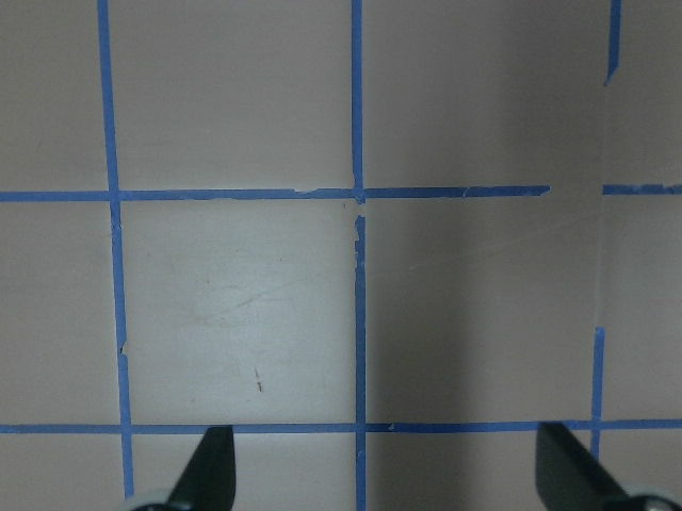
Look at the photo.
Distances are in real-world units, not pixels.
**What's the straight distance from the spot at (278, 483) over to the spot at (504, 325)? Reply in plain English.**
Roughly 28.5 centimetres in a straight line.

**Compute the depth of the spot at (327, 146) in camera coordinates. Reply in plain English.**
The spot at (327, 146) sits about 47.9 centimetres away.

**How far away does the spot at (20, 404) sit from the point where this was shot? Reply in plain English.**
Approximately 50.7 centimetres.

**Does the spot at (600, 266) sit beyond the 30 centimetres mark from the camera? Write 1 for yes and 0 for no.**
1

